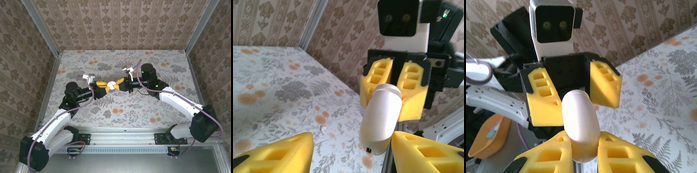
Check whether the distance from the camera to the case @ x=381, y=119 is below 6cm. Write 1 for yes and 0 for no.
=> 0
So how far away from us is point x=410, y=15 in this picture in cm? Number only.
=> 14.1
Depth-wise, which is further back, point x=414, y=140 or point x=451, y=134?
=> point x=451, y=134
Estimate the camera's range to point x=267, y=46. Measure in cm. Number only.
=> 69.3
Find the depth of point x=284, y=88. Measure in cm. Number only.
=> 50.3
